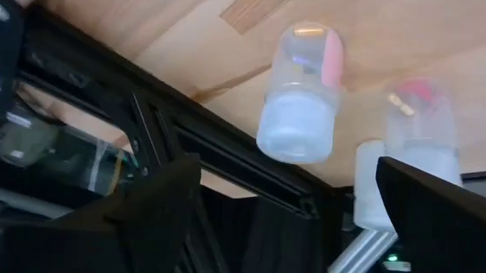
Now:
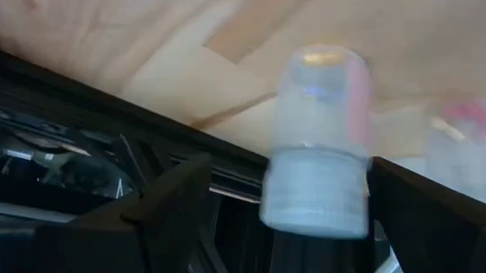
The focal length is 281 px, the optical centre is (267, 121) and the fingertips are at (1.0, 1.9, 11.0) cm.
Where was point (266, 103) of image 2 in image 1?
[260, 76]
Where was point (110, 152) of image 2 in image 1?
[123, 110]
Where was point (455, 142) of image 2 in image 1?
[405, 115]
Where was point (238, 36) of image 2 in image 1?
[248, 9]
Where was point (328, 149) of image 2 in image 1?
[310, 92]
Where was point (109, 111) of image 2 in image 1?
[125, 73]
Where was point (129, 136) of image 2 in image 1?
[139, 98]
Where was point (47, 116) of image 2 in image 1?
[75, 64]
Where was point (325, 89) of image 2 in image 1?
[309, 57]
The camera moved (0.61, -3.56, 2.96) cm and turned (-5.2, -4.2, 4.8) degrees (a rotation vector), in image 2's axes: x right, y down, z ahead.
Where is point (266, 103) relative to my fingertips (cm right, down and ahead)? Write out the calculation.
Match in image 1: (260, 76)
Lens distortion: small
Corrected for the turn = (260, 76) rotated by (5.2, 4.2, -4.8) degrees = (276, 49)
Parallax in y = 49 − 103 = -54 px
Pixels from centre = 49 − 121 = -72 px
Depth = (focal length × move down − pixels from centre × move ahead) / parallax = (281 × (-3.56) − (-72) × 2.96) / (-54) = (-1000.36 − (-213.12)) / (-54) = -787.24 / (-54) = 14.6 cm
Right of the camera = (x − centre x) × depth / focal length = (266 − 267) × 14.6 / 281 = -0.1 cm
Down from the camera = (y − centre y) × depth / focal length = (103 − 121) × 14.6 / 281 = -0.9 cm
From the fingertips = (right, down, depth) − fingertips = (-0.1, -0.9, 14.6) − (1.0, 1.9, 11.0) = (-1.1, -2.8, 3.6) cm
Between the fingers? no
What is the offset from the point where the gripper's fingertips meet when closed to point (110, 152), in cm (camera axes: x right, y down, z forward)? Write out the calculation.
Match in image 1: (123, 110)
Lens distortion: small
Corrected for the turn = (123, 110) rotated by (5.2, 4.2, -4.8) degrees = (146, 96)
Parallax in y = 96 − 152 = -56 px
Pixels from centre = 96 − 121 = -25 px
Depth = (focal length × move down − pixels from centre × move ahead) / parallax = (281 × (-3.56) − (-25) × 2.96) / (-56) = (-1000.36 − (-74)) / (-56) = -926.36 / (-56) = 16.5 cm
Right of the camera = (x − centre x) × depth / focal length = (110 − 267) × 16.5 / 281 = -9.2 cm
Down from the camera = (y − centre y) × depth / focal length = (152 − 121) × 16.5 / 281 = 1.8 cm
From the fingertips = (right, down, depth) − fingertips = (-9.2, 1.8, 16.5) − (1.0, 1.9, 11.0) = (-10.2, -0.1, 5.5) cm
Between the fingers? no
